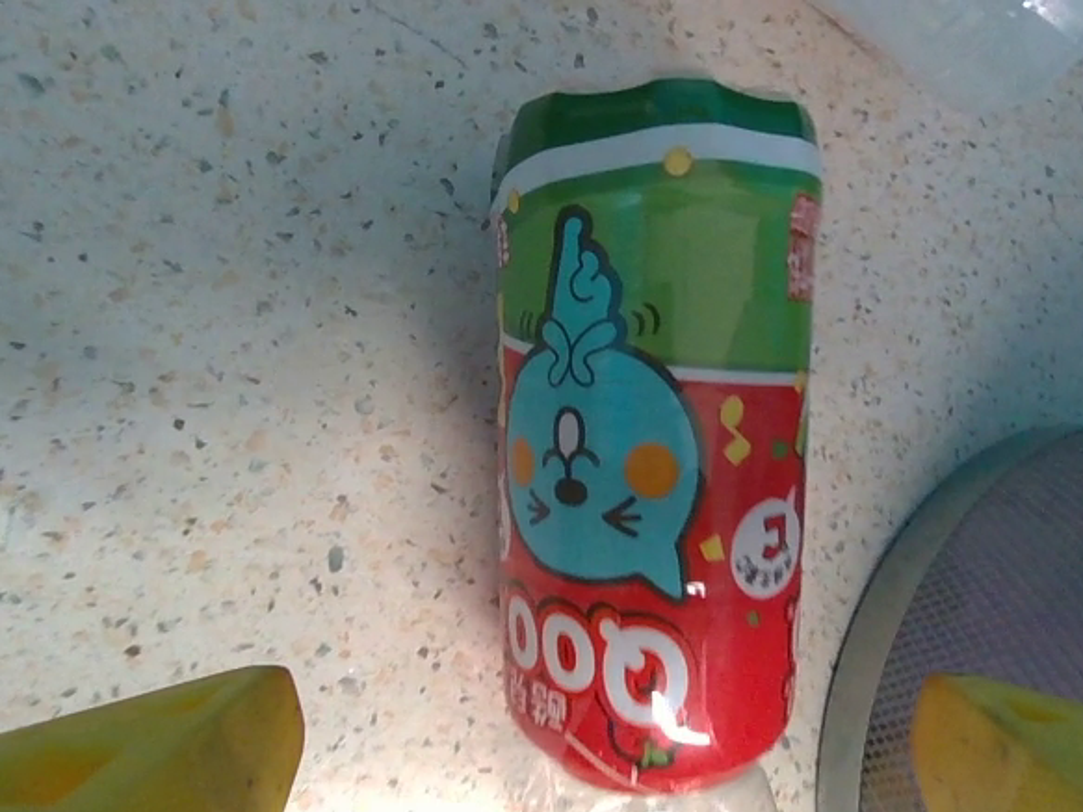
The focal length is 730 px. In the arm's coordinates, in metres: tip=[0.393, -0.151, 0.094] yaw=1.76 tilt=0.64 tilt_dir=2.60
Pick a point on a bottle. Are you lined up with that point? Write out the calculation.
Bottle: at (658, 205)
Where the gripper would land, going straight down: (496, 626)
Offset right in the image ≈ 0.017 m
Offset up in the image ≈ 0.071 m
Image right, in the arm's axes = (cos(yaw), sin(yaw)) = (cos(1.76), sin(1.76)) = (-0.188, 0.982)
Image up, in the arm's axes = (-sin(yaw), cos(yaw)) = (-0.982, -0.188)
Move = offset right * image right + offset up * image up = 0.017 * (-0.188, 0.982) + 0.071 * (-0.982, -0.188) = (-0.073, 0.003) m
Target = tip + move = (0.393, -0.151) + (-0.073, 0.003) = (0.320, -0.148) m
Length of the move = sqrt((-0.073)^2 + 0.003^2) = 0.073 m
Lined up (within 0.02 m)? 0.073 >= 0.02, so no
